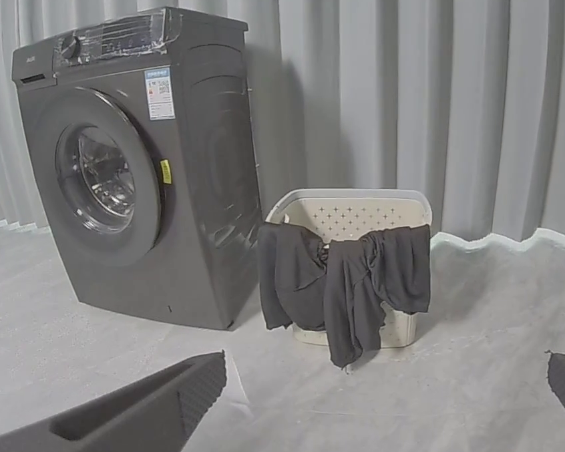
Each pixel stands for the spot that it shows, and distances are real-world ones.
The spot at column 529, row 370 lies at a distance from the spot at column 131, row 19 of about 48 inches.
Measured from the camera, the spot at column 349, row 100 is 46 inches away.
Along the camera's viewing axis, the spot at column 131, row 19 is 27 inches out.
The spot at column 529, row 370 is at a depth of 26 inches.
